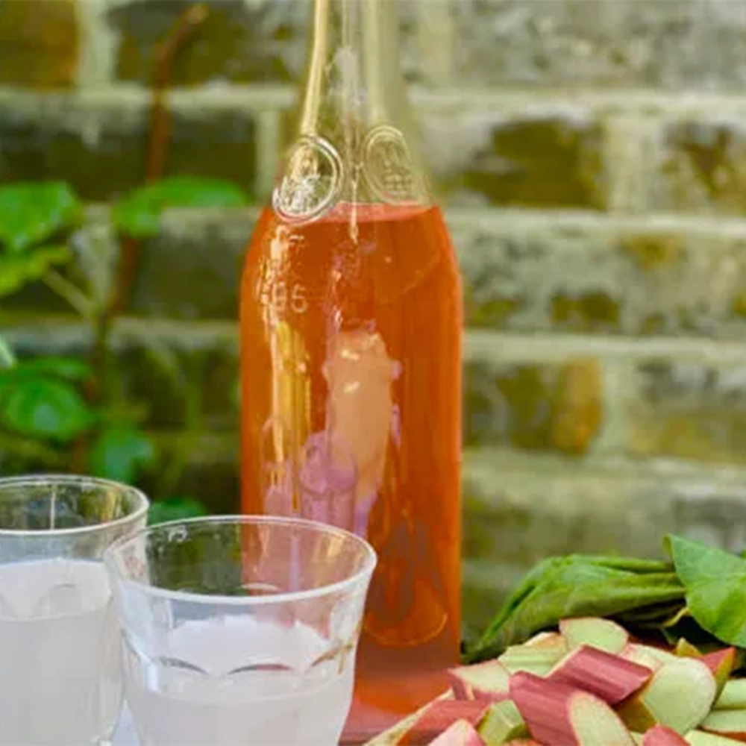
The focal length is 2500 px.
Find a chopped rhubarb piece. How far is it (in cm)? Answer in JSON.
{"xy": [600, 674], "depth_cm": 84.9}
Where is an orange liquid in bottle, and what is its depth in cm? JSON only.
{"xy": [364, 423], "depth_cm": 94.6}
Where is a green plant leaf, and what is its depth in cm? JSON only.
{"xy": [579, 597], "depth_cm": 93.7}
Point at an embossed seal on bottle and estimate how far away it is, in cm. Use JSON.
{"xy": [309, 181], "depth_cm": 97.7}
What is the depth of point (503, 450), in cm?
146.2
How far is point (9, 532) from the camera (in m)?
0.868
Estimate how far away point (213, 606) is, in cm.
79.5
